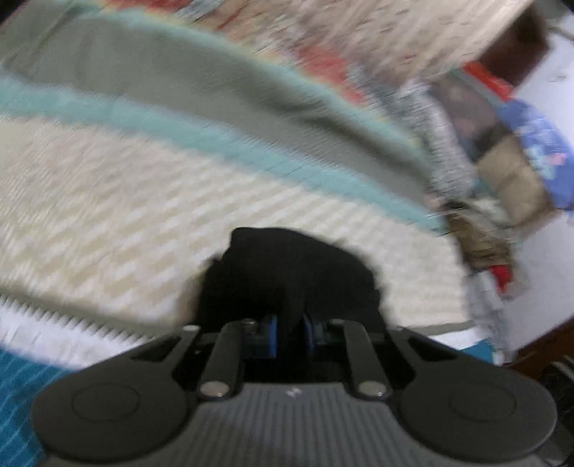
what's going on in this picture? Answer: a black gripper is at a bundle of dark cloth on top of a pale textured cover with grey and light blue bands, with some blurry clutter off to the right.
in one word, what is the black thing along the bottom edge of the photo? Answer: gripper
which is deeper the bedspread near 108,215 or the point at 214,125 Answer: point at 214,125
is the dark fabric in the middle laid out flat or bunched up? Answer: it's bunched up in a heap.
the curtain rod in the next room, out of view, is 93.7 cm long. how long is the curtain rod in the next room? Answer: 93.7 cm
